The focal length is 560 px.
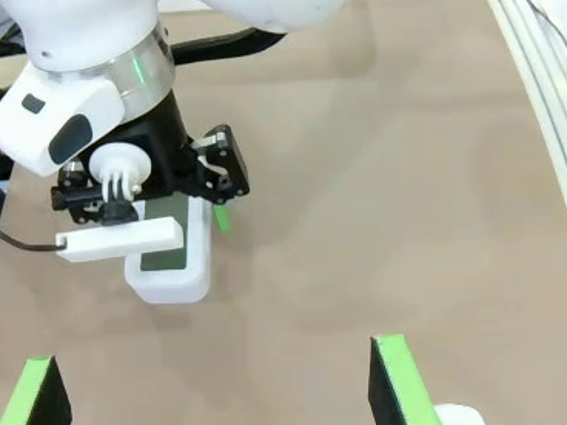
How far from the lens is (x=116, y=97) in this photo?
0.319m

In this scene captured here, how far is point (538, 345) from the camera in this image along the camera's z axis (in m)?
0.469

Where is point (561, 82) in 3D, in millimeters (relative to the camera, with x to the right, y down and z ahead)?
(448, -202, 804)

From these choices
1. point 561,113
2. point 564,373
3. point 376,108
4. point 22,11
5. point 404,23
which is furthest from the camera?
point 561,113

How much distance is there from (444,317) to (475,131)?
21.8 centimetres

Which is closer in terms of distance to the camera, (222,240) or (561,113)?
(222,240)

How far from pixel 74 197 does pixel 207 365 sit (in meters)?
0.206

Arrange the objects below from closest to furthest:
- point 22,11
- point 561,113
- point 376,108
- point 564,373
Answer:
point 22,11, point 564,373, point 376,108, point 561,113

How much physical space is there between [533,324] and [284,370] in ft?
0.770

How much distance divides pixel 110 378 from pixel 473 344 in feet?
1.061

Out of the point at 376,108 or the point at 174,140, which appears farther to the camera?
the point at 376,108

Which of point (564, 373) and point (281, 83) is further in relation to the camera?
point (281, 83)

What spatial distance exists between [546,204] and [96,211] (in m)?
0.442

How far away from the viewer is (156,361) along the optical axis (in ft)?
1.541

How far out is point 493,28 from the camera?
2.201 feet

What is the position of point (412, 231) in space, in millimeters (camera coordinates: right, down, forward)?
(124, 19, 530)

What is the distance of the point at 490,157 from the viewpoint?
0.571 m

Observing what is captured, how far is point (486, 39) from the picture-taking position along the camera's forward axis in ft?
2.167

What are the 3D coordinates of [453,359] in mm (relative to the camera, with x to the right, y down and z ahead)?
(151, 128, 466)

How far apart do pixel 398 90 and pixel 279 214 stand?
0.688 feet

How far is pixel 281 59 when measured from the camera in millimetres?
645

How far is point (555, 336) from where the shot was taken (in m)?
0.472

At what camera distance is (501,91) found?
0.618m
